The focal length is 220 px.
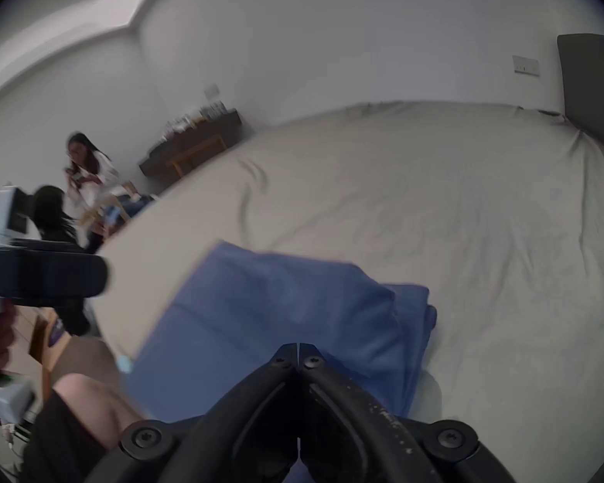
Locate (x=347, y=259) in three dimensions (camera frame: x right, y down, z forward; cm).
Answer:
(5.0, 1.9, 23.9)

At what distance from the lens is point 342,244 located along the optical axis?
0.853ft

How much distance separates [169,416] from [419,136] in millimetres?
709

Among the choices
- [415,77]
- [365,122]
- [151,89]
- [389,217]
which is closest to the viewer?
[389,217]

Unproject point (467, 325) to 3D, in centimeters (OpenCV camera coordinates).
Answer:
(13.5, 6.7, 13.7)

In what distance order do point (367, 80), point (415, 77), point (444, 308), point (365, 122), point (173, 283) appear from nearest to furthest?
point (444, 308) → point (173, 283) → point (365, 122) → point (415, 77) → point (367, 80)

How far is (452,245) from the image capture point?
0.663 feet

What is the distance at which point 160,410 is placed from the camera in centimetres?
13.5

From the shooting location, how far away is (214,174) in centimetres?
81.4

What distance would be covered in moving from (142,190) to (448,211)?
2402 millimetres

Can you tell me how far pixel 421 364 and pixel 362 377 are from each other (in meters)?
0.051

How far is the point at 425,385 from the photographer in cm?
11.7

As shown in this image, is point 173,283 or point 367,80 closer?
point 173,283

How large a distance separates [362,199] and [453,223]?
0.141 metres

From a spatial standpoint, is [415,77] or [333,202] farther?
[415,77]

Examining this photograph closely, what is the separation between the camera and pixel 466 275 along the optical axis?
0.170 meters

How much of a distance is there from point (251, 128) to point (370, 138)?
136.5cm

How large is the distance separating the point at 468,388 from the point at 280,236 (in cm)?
28.2

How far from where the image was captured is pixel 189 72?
4.646ft

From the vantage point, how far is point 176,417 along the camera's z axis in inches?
5.02

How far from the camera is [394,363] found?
0.116m

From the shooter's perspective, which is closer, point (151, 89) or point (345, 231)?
point (345, 231)

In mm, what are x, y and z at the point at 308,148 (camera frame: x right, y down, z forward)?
(21, -290, 647)
